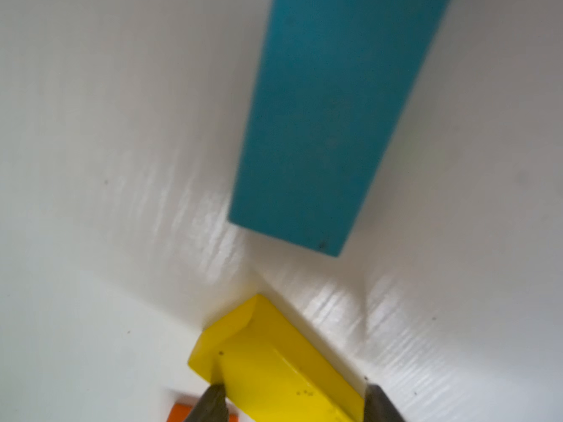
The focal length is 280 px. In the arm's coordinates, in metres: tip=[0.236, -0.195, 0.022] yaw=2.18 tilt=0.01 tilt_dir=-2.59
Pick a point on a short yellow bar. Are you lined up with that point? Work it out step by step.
Short yellow bar: pixel (267, 347)
Spot straight below the gripper: (295, 399)
Gap right in the picture ≈ -0.009 m
Gap up in the picture ≈ 0.022 m
Picture right, in the arm's axes = (cos(yaw), sin(yaw)) = (cos(2.18), sin(2.18)) = (-0.572, 0.820)
Picture up, in the arm's axes = (-sin(yaw), cos(yaw)) = (-0.820, -0.572)
Move = gap right * picture right + gap up * picture up = -0.009 * (-0.572, 0.820) + 0.022 * (-0.820, -0.572) = (-0.013, -0.020) m
New position = tip + move = (0.236, -0.195) + (-0.013, -0.020) = (0.223, -0.215) m
Length of the move = sqrt((-0.013)^2 + (-0.020)^2) = 0.024 m
Lined up (within 0.02 m)? 0.024 >= 0.02, so no
